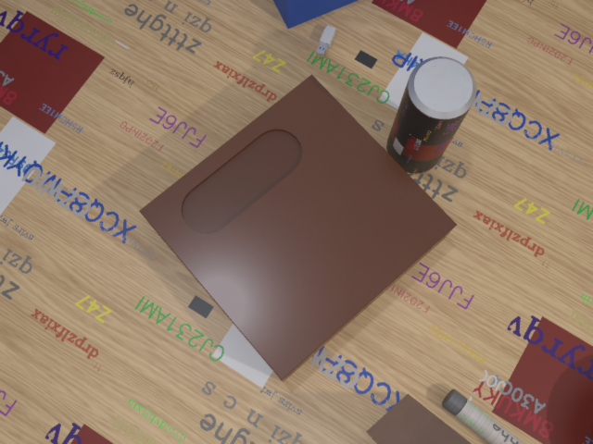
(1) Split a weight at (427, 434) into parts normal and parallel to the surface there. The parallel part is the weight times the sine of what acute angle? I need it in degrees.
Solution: 60
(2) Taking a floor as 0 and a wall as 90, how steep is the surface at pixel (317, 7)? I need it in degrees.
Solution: 90
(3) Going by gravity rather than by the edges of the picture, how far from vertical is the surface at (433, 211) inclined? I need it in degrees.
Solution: 90
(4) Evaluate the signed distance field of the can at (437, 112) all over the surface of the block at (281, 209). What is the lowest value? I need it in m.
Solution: 0.014
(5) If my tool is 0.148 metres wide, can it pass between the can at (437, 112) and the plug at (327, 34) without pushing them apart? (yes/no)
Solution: No.
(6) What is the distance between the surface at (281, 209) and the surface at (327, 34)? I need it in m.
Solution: 0.203
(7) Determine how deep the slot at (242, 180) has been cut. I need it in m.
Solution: 0.004
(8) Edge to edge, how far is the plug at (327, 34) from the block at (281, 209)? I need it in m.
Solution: 0.047
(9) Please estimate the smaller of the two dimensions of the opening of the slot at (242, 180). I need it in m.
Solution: 0.044
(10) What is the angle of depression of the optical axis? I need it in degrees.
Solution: 75
